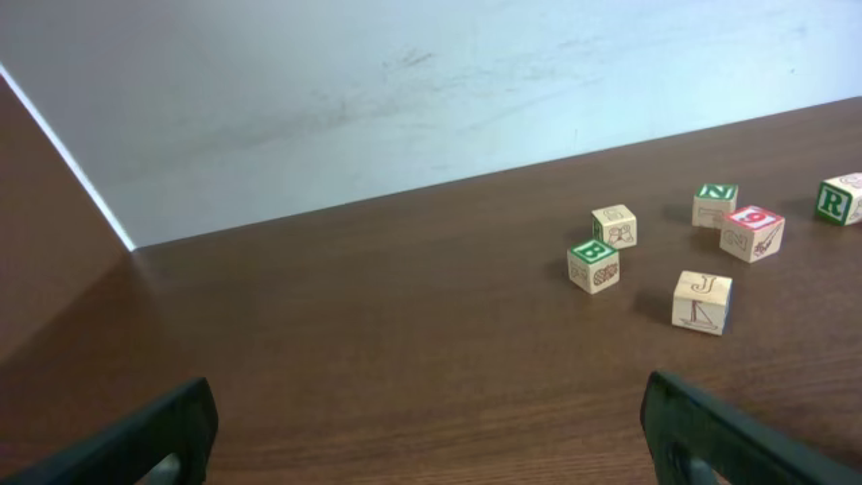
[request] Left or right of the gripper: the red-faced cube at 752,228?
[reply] right
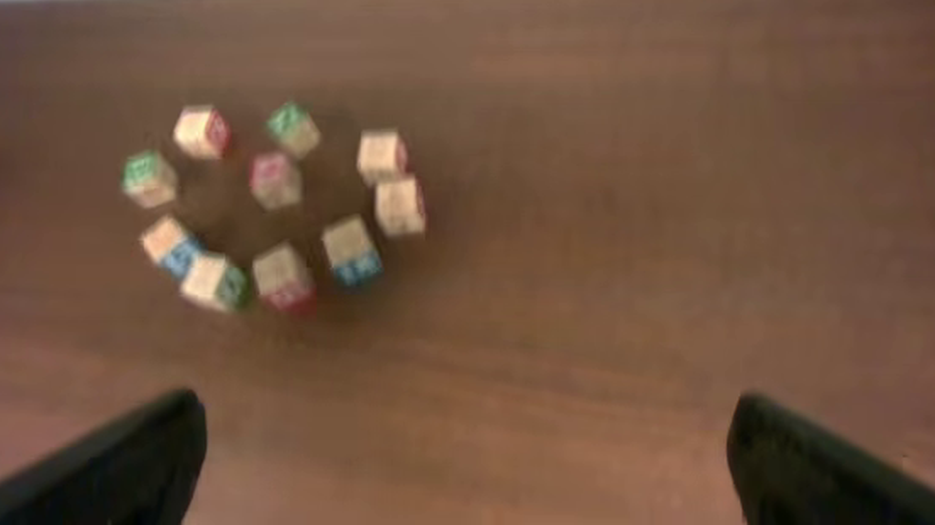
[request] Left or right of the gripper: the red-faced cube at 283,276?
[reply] left
